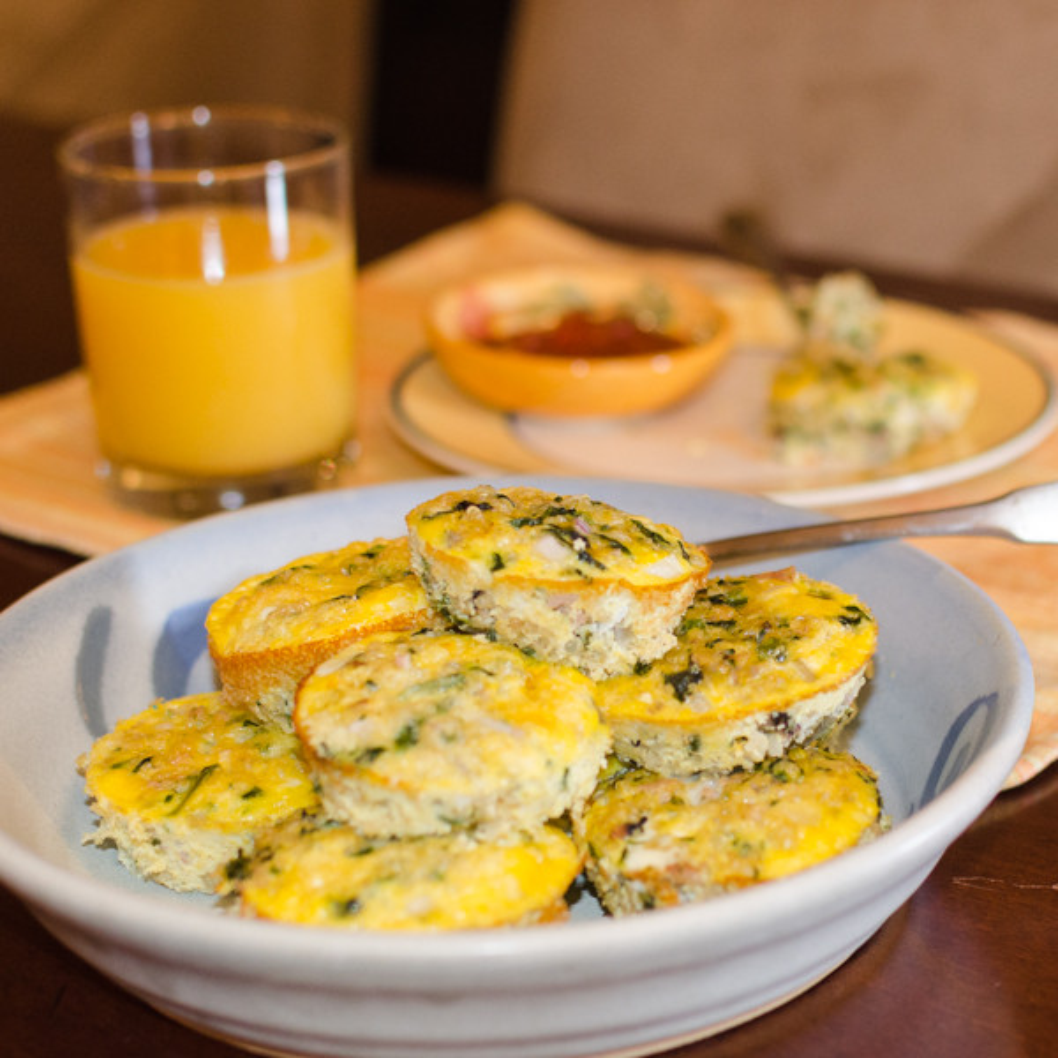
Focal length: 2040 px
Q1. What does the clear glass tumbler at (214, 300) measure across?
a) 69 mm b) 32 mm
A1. a)

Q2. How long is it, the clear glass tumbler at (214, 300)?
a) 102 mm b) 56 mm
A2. a)

